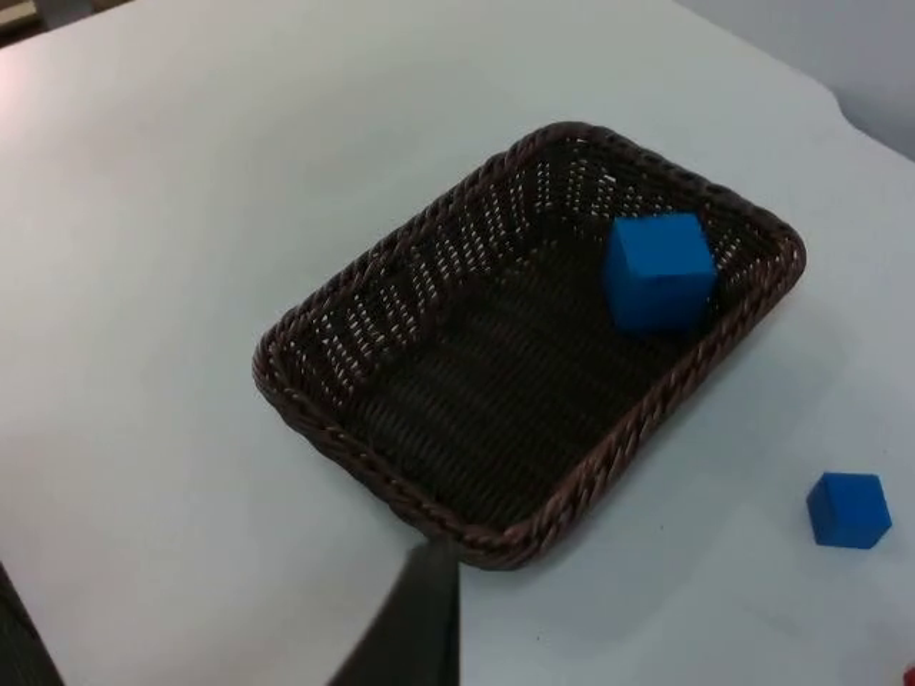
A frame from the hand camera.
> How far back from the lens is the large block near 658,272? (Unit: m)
0.497 m.
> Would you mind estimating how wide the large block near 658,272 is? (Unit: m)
0.070 m.
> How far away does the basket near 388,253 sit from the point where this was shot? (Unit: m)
0.500 m.
